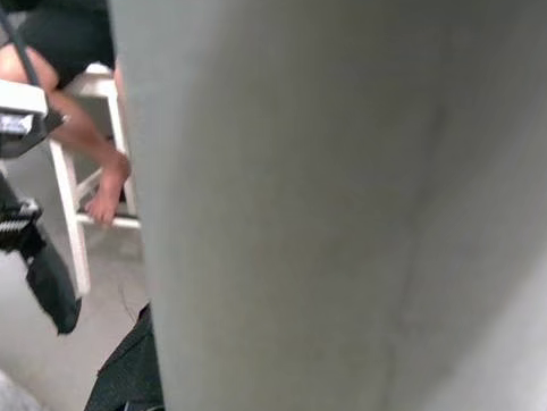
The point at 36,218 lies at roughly 26.8cm from the camera.
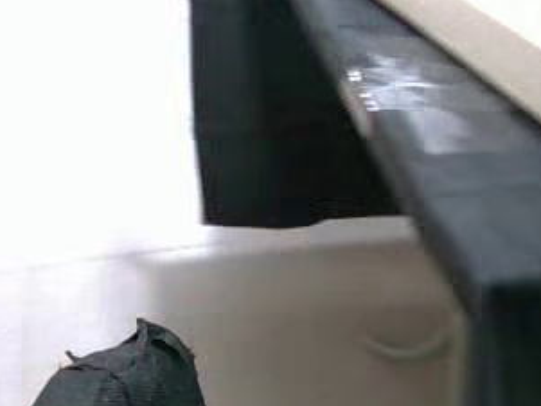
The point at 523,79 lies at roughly 39.7cm from the camera.
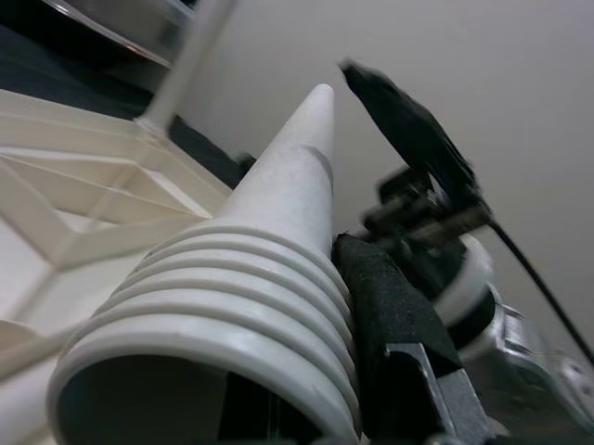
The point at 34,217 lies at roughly 28.7cm from the camera.
